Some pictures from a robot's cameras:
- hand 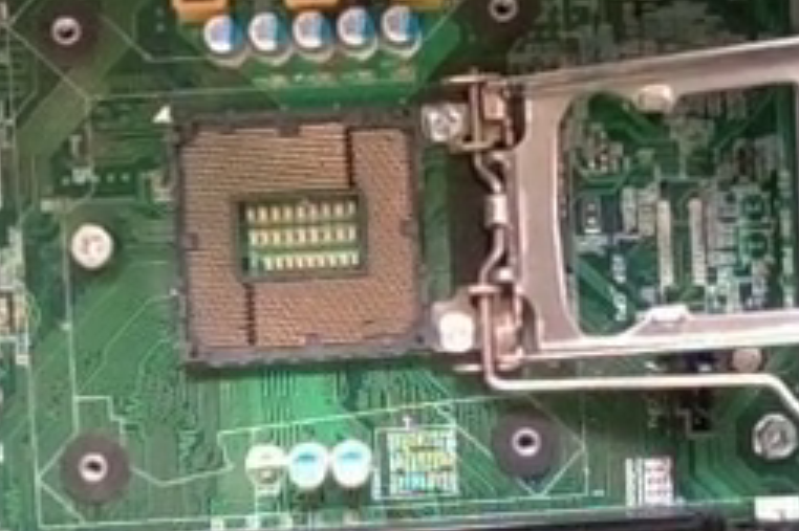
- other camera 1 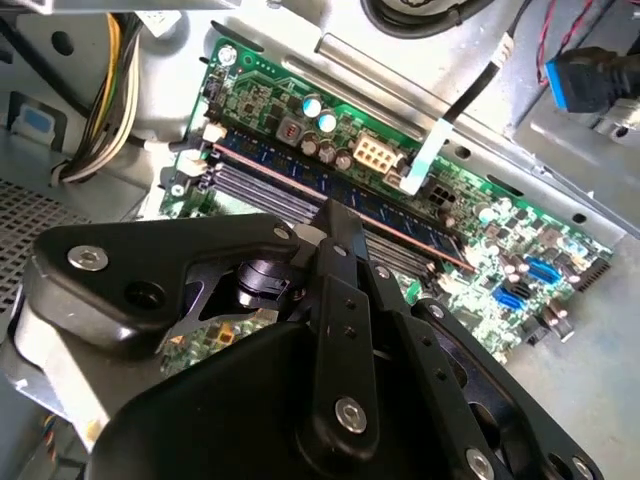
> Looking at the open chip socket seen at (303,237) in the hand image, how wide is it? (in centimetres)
4.0 cm
